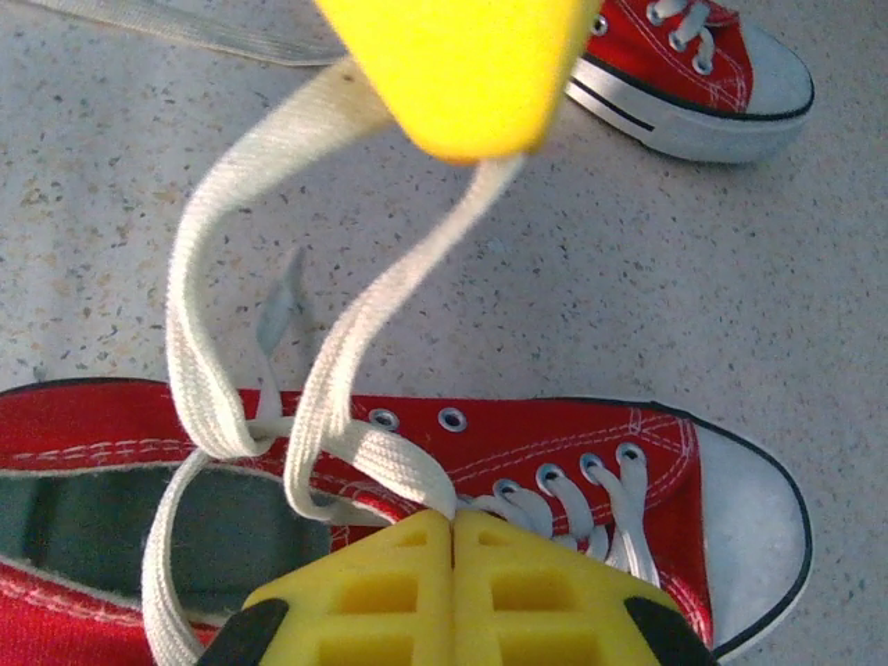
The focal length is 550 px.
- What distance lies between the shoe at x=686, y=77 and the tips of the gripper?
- 23.3 cm, roughly.
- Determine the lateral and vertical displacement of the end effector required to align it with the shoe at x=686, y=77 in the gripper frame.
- It's 10.4 cm right and 7.1 cm up.
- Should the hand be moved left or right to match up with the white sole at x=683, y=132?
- Right, judging by the image.
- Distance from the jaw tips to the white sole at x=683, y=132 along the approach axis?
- 19.8 cm ahead.
